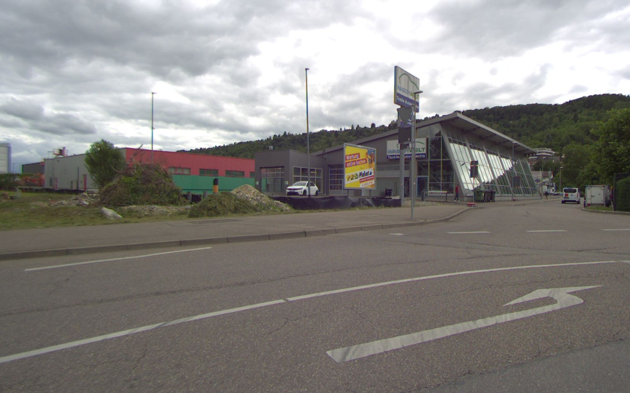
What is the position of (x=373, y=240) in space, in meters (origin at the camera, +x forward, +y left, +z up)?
(9.43, -1.43, -1.05)

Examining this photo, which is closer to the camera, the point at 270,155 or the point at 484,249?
the point at 484,249

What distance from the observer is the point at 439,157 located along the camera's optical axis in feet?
141

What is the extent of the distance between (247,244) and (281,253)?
1323 millimetres

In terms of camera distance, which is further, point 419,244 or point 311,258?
point 419,244

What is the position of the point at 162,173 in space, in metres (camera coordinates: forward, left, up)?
(23.88, 9.10, 1.32)

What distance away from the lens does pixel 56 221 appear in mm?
12152

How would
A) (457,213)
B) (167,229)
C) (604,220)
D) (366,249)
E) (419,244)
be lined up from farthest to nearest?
(457,213) > (604,220) > (167,229) > (419,244) > (366,249)

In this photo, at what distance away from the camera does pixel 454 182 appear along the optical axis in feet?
134

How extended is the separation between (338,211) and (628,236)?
1051 centimetres

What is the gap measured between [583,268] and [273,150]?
147 feet

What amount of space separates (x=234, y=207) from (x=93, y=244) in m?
7.59

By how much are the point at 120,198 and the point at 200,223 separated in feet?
37.1

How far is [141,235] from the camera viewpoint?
369 inches

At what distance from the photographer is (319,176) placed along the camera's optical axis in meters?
53.3

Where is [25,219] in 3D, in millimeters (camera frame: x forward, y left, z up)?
(13423, 9455, -723)

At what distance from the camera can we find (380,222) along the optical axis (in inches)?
474

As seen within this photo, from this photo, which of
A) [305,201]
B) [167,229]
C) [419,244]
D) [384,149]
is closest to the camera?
[419,244]

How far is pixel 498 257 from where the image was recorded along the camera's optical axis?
7724 millimetres

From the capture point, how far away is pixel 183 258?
7.45m

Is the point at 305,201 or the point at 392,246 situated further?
the point at 305,201

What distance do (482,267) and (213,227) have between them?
7.08 metres

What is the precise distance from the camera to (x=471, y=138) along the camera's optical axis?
51.6 metres
